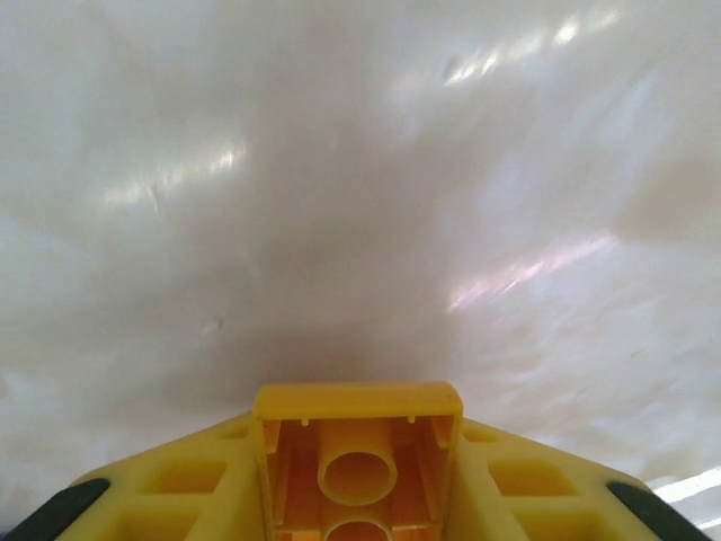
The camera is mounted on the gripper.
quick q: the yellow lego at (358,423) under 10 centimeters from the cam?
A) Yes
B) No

A

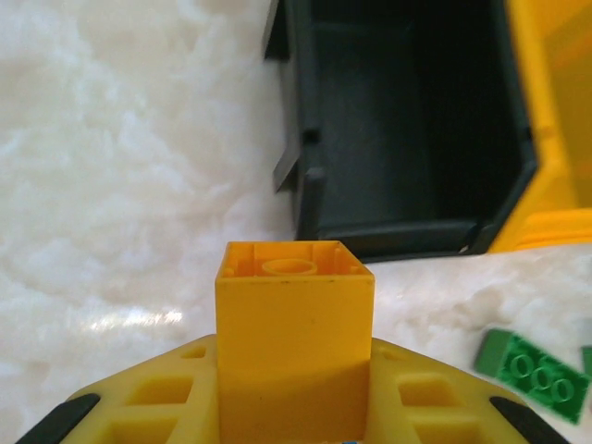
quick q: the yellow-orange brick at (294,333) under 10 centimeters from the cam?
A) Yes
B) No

A

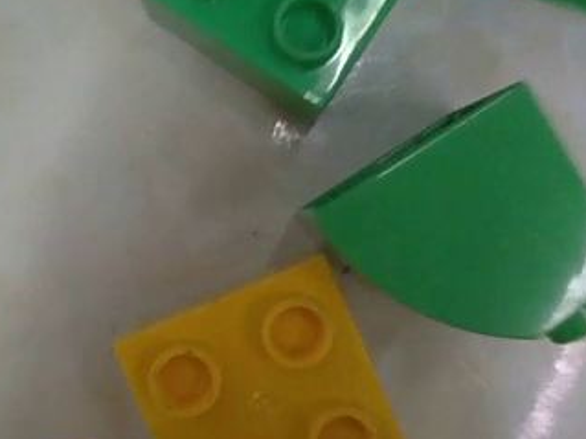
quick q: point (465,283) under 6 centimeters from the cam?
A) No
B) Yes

A

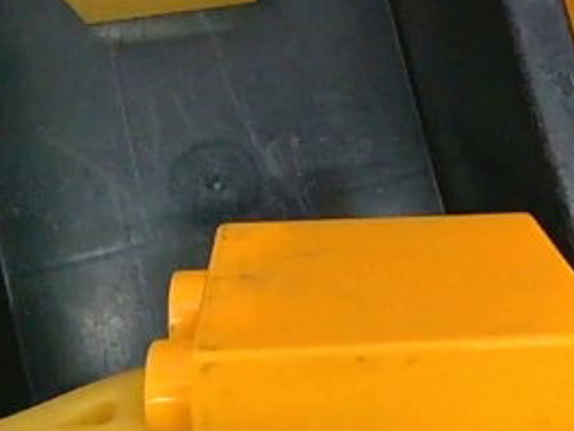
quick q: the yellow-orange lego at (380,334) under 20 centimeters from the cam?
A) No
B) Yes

B

